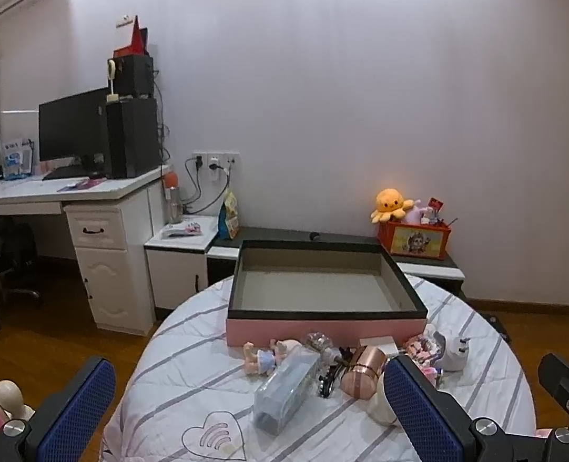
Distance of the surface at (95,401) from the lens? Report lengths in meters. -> 0.08 meters.
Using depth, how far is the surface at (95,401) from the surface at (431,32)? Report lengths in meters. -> Close to 1.81 meters.
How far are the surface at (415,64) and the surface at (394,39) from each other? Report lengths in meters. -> About 0.16 meters apart.
